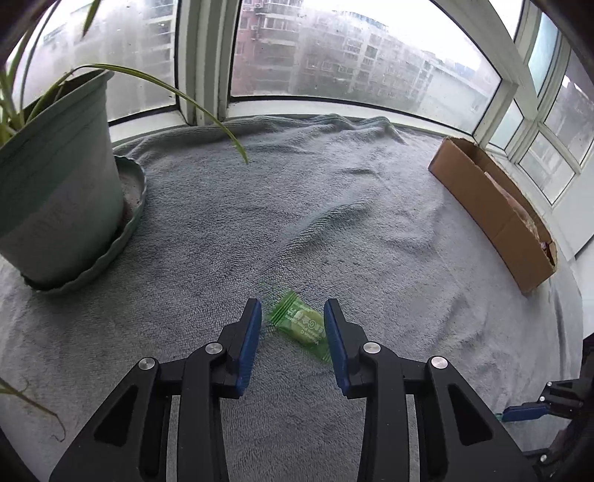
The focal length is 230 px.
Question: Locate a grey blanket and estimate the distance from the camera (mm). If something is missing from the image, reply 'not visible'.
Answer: (334, 208), 184 mm

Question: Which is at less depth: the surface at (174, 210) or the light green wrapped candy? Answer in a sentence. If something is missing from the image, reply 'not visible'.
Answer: The nearer one is the light green wrapped candy.

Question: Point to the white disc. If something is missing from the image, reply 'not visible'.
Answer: not visible

